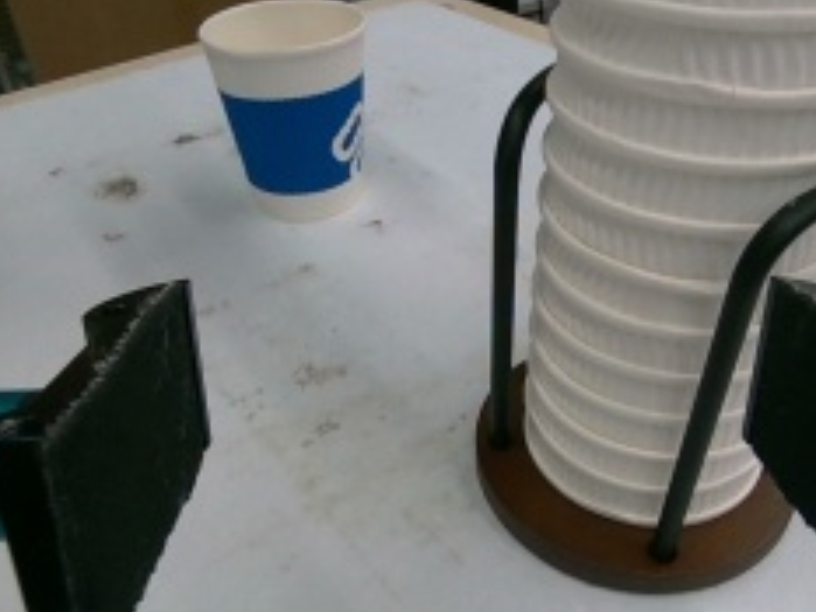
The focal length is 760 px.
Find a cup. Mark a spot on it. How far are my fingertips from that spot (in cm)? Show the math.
Where the fingertips would meet: at (477, 410), depth ≈ 11.2 cm
Cup: at (309, 124), depth ≈ 35.9 cm
Ahead = object depth - fingertip depth = 35.9 - 11.2 = 24.7 cm
Right of the fingertips ≈ -5.9 cm
Down from the fingertips ≈ -12.1 cm
Distance = sqrt(ahead^2 + right^2 + down^2) = sqrt(24.7^2 + (-5.9)^2 + (-12.1)^2) = 28.1 cm
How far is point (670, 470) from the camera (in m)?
0.212
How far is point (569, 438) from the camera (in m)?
0.224
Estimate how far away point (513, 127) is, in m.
0.191
